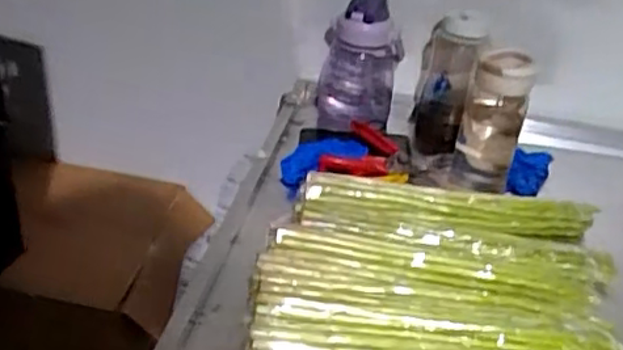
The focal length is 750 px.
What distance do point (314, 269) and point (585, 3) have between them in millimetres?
680

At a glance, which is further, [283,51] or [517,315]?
[283,51]

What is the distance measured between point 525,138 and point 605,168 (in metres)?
0.127

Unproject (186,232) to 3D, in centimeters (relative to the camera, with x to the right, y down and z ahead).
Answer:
(-22.3, 10.3, 132.3)

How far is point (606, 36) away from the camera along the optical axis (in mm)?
1247

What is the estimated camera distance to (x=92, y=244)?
1.305 m

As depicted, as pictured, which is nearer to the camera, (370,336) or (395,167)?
(370,336)

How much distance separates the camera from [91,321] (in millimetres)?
1061

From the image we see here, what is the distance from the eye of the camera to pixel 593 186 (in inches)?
44.96

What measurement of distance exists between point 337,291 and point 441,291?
0.370 feet

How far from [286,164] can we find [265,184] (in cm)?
4.6

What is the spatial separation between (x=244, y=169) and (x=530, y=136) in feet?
1.570

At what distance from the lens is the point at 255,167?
1040 millimetres

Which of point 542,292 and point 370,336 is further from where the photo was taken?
point 542,292

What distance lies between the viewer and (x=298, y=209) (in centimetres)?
92.5

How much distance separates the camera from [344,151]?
42.08 inches

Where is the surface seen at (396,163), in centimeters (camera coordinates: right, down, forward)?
(12.0, -1.6, 107.1)

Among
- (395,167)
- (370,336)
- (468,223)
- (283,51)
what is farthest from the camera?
(283,51)

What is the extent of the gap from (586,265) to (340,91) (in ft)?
1.445

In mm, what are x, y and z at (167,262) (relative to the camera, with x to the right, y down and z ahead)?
(-254, 155, 1297)

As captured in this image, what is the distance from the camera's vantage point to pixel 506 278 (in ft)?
2.754

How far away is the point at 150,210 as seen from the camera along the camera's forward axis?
1336mm

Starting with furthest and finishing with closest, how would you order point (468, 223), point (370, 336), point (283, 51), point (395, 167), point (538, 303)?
point (283, 51) → point (395, 167) → point (468, 223) → point (538, 303) → point (370, 336)
